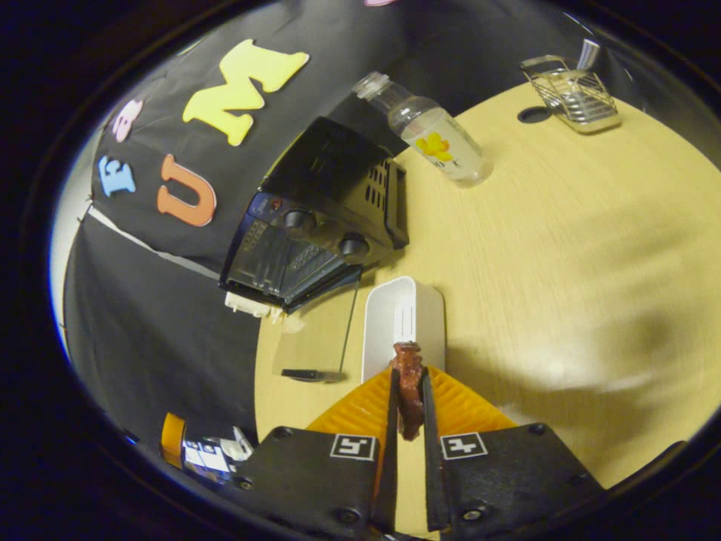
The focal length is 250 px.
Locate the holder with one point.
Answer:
[573,94]

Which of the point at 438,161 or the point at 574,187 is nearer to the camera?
the point at 574,187

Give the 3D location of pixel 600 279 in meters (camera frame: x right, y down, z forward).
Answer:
(0.167, 0.006, 0.106)

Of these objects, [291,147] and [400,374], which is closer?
[400,374]

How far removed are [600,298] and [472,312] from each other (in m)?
0.114

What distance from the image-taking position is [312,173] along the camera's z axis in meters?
0.244

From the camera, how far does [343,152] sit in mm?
301

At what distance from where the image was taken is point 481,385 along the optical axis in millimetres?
155

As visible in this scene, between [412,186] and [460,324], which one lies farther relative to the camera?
[412,186]

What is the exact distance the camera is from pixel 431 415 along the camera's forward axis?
0.081 meters

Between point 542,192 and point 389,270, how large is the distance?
21.9cm

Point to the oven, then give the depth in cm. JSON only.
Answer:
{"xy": [315, 217], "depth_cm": 23.2}

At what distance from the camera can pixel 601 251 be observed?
0.109m

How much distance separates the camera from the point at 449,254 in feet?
0.804

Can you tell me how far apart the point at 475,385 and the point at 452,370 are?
0.028 metres

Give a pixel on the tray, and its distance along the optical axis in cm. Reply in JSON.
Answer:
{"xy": [404, 315], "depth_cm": 24.3}

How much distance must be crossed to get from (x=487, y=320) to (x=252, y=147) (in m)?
0.725

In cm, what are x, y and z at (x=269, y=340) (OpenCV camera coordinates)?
(-30.8, 25.3, 72.9)

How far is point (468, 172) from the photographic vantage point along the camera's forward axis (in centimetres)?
23.0

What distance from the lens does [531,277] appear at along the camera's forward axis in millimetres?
157
